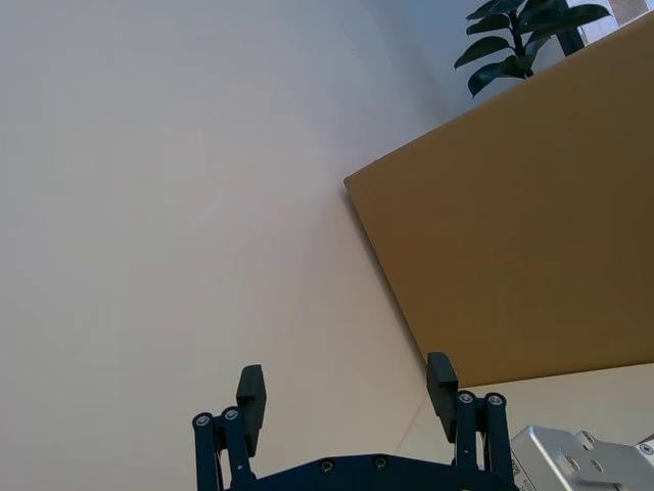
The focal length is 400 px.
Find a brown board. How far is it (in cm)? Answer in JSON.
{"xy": [522, 235], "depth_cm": 72.5}
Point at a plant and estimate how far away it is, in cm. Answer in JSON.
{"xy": [522, 31], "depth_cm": 151.0}
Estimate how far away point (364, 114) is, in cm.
108.3
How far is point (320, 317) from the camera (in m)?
0.693
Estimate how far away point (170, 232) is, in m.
0.523
